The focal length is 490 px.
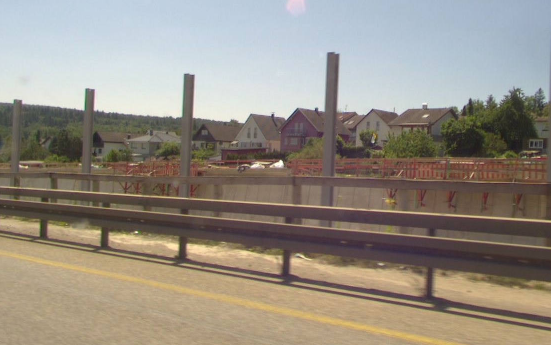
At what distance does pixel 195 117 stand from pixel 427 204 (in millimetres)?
20665

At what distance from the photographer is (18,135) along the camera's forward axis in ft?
69.1

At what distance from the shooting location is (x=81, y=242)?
9307mm

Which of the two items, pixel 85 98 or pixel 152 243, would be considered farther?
pixel 85 98

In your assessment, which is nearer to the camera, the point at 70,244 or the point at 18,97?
the point at 70,244

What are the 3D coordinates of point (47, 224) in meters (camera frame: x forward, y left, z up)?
(10.29, 4.46, -0.98)

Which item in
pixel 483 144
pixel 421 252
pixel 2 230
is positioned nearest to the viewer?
pixel 2 230

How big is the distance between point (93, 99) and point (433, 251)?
858 inches

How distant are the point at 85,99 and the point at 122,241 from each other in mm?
9571

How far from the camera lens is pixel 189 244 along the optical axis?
8.92m

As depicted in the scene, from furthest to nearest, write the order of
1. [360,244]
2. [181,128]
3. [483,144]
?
1. [483,144]
2. [360,244]
3. [181,128]

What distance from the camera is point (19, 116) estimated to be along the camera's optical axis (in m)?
21.0

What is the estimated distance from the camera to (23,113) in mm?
21040

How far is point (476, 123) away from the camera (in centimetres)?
7501

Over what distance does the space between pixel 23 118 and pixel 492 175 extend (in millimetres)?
24477

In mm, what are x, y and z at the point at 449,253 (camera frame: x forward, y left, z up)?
(29609, -10866, -4822)

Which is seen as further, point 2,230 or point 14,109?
point 14,109

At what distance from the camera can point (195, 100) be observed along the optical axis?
14.7 m

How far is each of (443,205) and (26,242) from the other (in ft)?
85.0

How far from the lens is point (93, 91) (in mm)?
17884

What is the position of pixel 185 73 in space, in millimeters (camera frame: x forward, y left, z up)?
(14565, 2573, 2779)

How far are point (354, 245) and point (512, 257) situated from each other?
10539 mm

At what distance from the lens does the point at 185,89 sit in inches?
578
